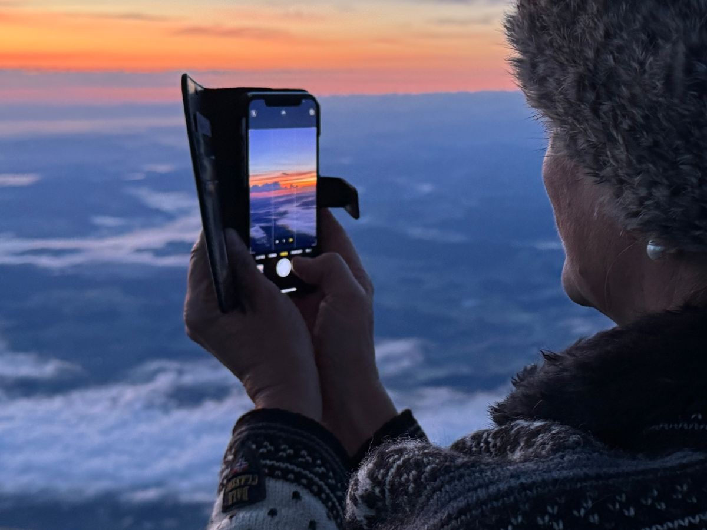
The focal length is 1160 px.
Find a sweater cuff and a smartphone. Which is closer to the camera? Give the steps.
Sweater cuff: at (283, 459), depth ≈ 72.8 cm
Smartphone: at (283, 183), depth ≈ 83.0 cm
Depths: 72.8 < 83.0
Closer: sweater cuff
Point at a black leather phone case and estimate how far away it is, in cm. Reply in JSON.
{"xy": [230, 175], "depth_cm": 81.5}
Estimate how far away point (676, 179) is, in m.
0.610
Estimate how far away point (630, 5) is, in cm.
60.6
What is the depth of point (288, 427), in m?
0.745
